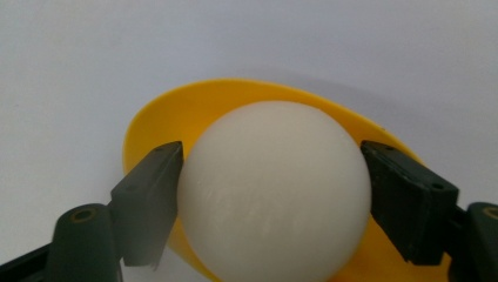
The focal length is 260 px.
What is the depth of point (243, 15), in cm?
18.5
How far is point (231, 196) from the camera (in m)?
0.07
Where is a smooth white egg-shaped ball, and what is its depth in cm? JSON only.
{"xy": [274, 186], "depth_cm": 7.1}
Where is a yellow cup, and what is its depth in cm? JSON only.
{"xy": [176, 116], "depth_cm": 11.8}
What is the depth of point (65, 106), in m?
0.19
